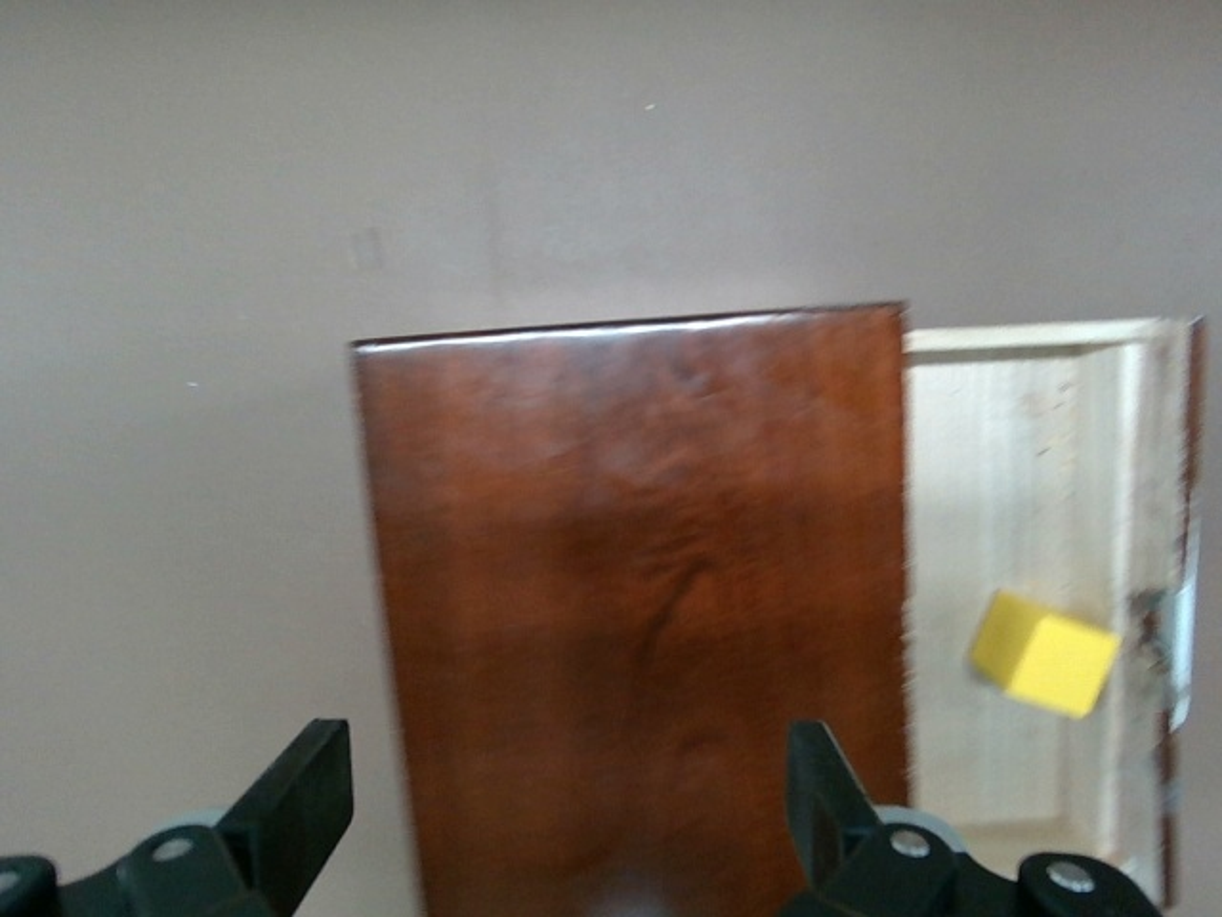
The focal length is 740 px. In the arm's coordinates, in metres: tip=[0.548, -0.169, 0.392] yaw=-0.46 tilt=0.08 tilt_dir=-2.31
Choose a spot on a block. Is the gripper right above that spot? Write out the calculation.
Block: pixel (1051, 660)
Spot straight below the gripper: (604, 532)
Error right in the picture ~ 0.243 m
Error up in the picture ~ -0.089 m
Picture right, in the arm's axes = (cos(yaw), sin(yaw)) = (cos(-0.46), sin(-0.46)) = (0.896, -0.444)
Picture up, in the arm's axes = (-sin(yaw), cos(yaw)) = (0.444, 0.896)
Move = error right * picture right + error up * picture up = 0.243 * (0.896, -0.444) + (-0.089) * (0.444, 0.896) = (0.178, -0.188) m
Goal = tip + move = (0.548, -0.169) + (0.178, -0.188) = (0.726, -0.357) m
Length of the move = sqrt(0.178**2 + (-0.188)**2) = 0.259 m
Lined up (within 0.02 m)? 0.259 >= 0.02, so no
